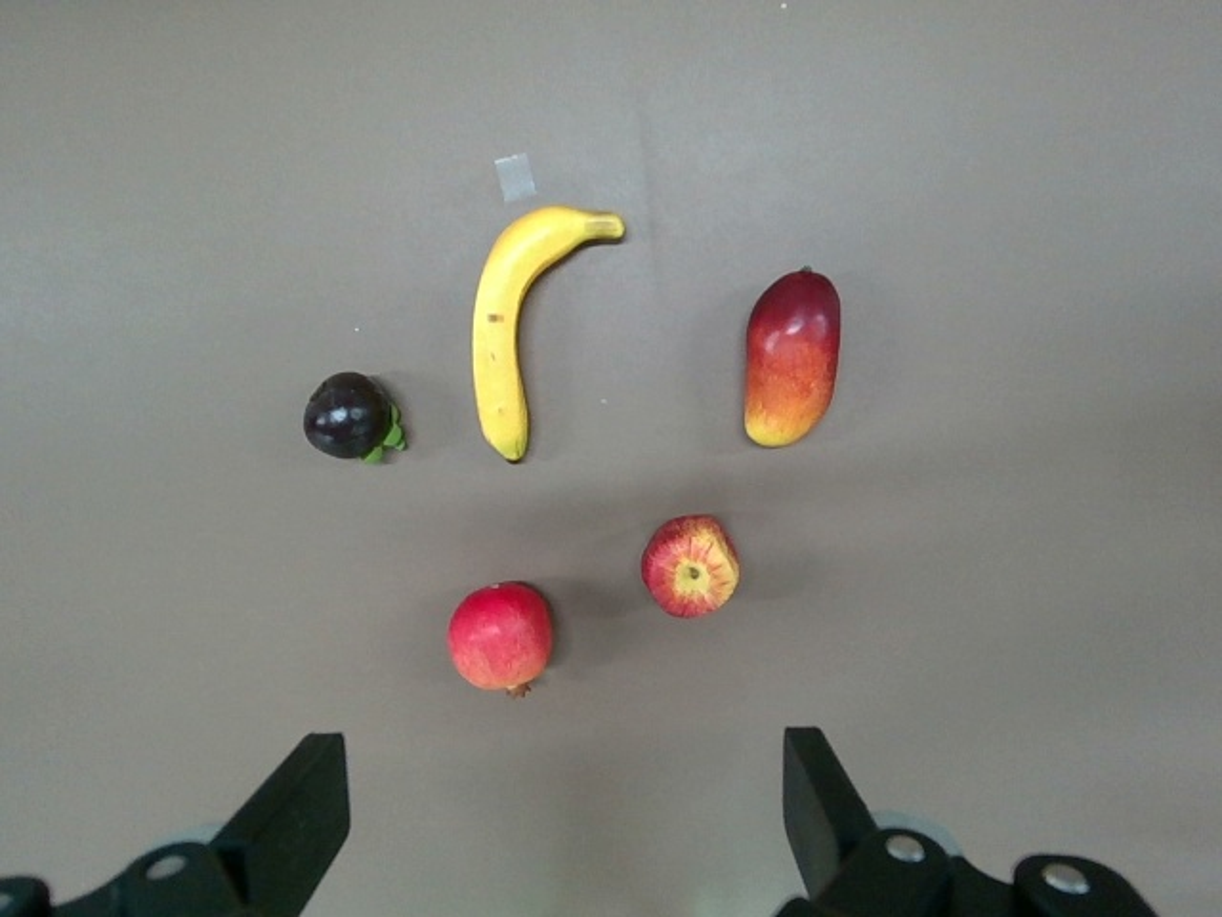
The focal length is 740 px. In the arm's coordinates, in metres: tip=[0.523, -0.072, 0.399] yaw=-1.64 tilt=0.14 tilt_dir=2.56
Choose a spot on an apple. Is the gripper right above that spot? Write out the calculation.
Apple: pixel (690, 562)
Spot straight below the gripper: (639, 438)
Offset right in the image ~ 0.036 m
Offset up in the image ~ -0.078 m
Image right, in the arm's axes = (cos(yaw), sin(yaw)) = (cos(-1.64), sin(-1.64)) = (-0.069, -0.998)
Image up, in the arm's axes = (-sin(yaw), cos(yaw)) = (0.998, -0.069)
Move = offset right * image right + offset up * image up = 0.036 * (-0.069, -0.998) + (-0.078) * (0.998, -0.069) = (-0.080, -0.031) m
Target = tip + move = (0.523, -0.072) + (-0.080, -0.031) = (0.443, -0.103) m
Distance to move = sqrt((-0.080)**2 + (-0.031)**2) = 0.086 m
Lined up (within 0.02 m)? 0.086 >= 0.02, so no
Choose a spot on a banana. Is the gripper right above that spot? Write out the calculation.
Banana: pixel (541, 237)
Spot straight below the gripper: (639, 438)
Offset right in the image ~ -0.064 m
Offset up in the image ~ 0.145 m
Image right, in the arm's axes = (cos(yaw), sin(yaw)) = (cos(-1.64), sin(-1.64)) = (-0.069, -0.998)
Image up, in the arm's axes = (-sin(yaw), cos(yaw)) = (0.998, -0.069)
Move = offset right * image right + offset up * image up = -0.064 * (-0.069, -0.998) + 0.145 * (0.998, -0.069) = (0.149, 0.054) m
Target = tip + move = (0.523, -0.072) + (0.149, 0.054) = (0.672, -0.018) m
Distance to move = sqrt(0.149**2 + 0.054**2) = 0.158 m
Lined up (within 0.02 m)? 0.158 >= 0.02, so no
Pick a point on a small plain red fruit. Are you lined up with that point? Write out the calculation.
Small plain red fruit: pixel (503, 621)
Spot straight below the gripper: (639, 438)
Offset right in the image ~ -0.098 m
Offset up in the image ~ -0.123 m
Image right, in the arm's axes = (cos(yaw), sin(yaw)) = (cos(-1.64), sin(-1.64)) = (-0.069, -0.998)
Image up, in the arm's axes = (-sin(yaw), cos(yaw)) = (0.998, -0.069)
Move = offset right * image right + offset up * image up = -0.098 * (-0.069, -0.998) + (-0.123) * (0.998, -0.069) = (-0.116, 0.106) m
Target = tip + move = (0.523, -0.072) + (-0.116, 0.106) = (0.407, 0.034) m
Distance to move = sqrt((-0.116)**2 + 0.106**2) = 0.157 m
Lined up (within 0.02 m)? 0.157 >= 0.02, so no
